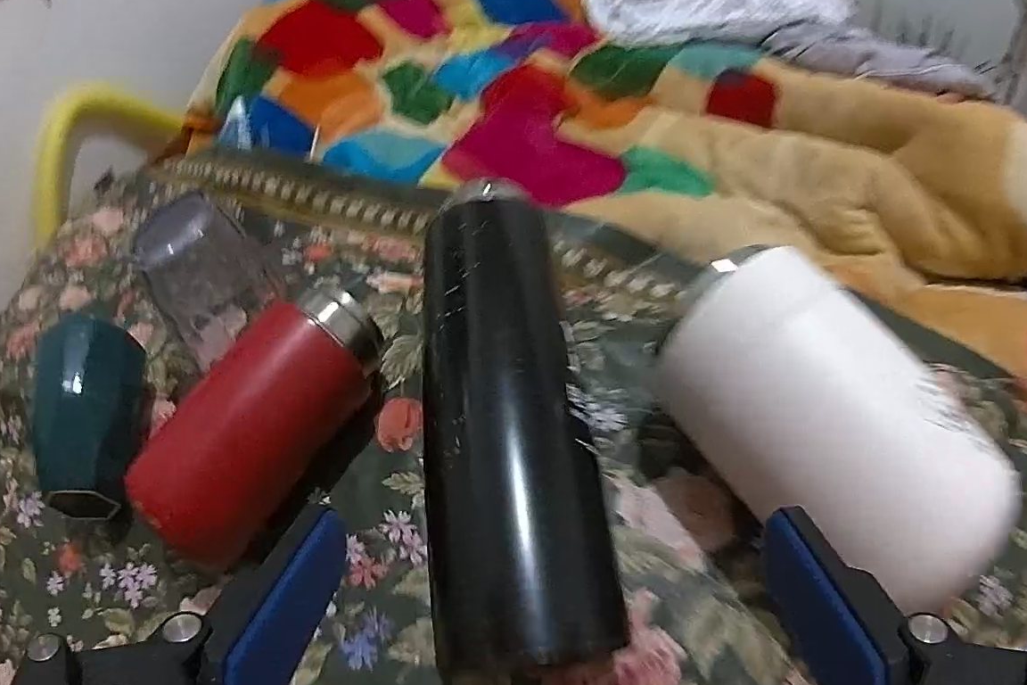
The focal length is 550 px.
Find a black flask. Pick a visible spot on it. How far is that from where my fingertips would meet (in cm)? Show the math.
Where the fingertips would meet: pixel (553, 518), depth ≈ 12.9 cm
Black flask: pixel (519, 531), depth ≈ 15.6 cm
Forward = object depth - fingertip depth = 15.6 - 12.9 = 2.7 cm
Right of the fingertips ≈ -1.0 cm
Down from the fingertips ≈ 1.2 cm
Straight-line distance = √(forward² + right² + down²) = √(2.7² + (-1.0)² + 1.2²) = 3.1 cm
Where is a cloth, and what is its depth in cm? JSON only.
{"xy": [622, 4], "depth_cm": 75.3}
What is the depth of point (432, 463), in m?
0.184
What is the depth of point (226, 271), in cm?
24.0
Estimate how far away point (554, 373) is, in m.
0.194
